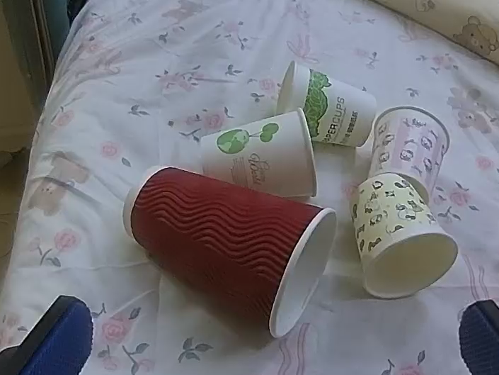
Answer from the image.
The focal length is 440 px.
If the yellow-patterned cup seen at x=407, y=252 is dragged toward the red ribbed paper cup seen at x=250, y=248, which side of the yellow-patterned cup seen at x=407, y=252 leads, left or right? left
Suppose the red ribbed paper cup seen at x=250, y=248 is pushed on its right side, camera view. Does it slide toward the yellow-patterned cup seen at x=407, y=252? no
